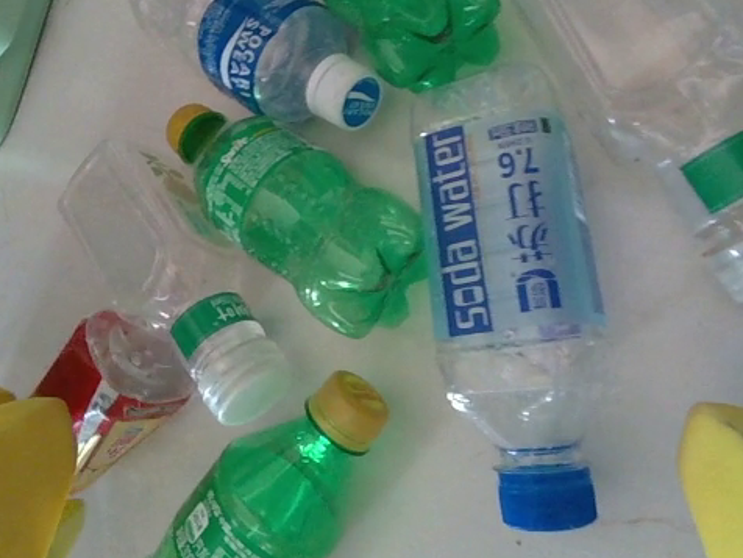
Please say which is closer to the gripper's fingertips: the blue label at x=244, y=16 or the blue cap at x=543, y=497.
blue cap
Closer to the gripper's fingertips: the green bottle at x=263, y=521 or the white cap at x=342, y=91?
green bottle
